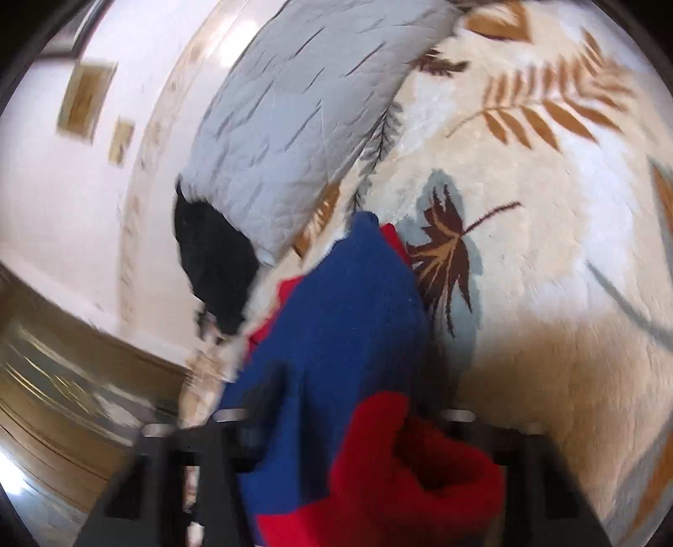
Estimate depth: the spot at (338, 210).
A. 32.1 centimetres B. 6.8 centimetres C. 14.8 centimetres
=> A
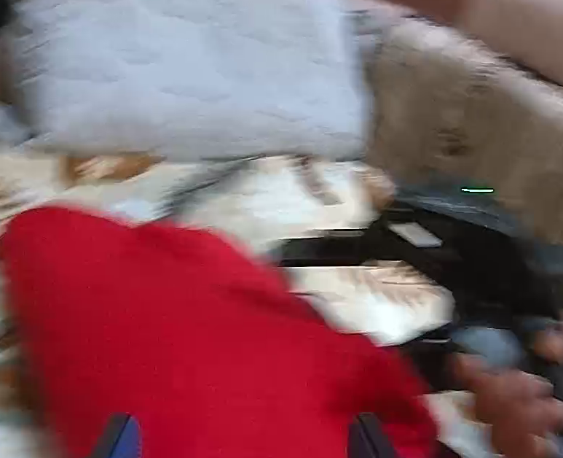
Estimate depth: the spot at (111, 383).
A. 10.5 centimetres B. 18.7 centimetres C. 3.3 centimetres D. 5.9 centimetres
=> B
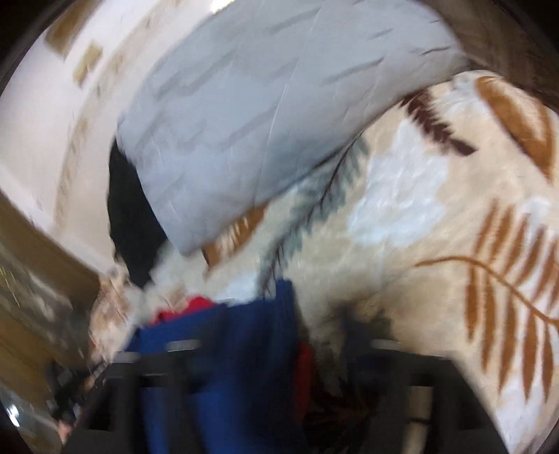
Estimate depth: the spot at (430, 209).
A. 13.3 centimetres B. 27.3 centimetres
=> A
